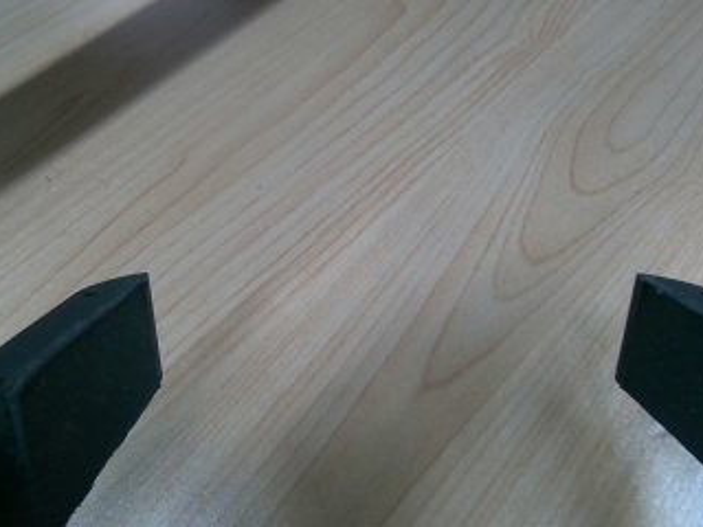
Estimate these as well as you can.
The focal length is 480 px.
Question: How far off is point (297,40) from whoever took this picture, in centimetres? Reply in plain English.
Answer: Point (297,40) is at a depth of 26.4 centimetres.

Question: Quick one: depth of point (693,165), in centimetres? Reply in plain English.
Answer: Point (693,165) lies at roughly 17.3 centimetres from the camera.

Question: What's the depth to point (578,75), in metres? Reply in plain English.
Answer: In camera coordinates, point (578,75) has a depth of 0.214 metres.

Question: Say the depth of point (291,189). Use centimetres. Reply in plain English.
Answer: Measured from the camera, point (291,189) is 18.9 centimetres away.

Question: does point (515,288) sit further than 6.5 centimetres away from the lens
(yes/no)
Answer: Yes

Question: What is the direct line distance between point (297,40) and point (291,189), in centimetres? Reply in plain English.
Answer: The estimated distance from point (291,189) to point (297,40) is 12.1 centimetres.

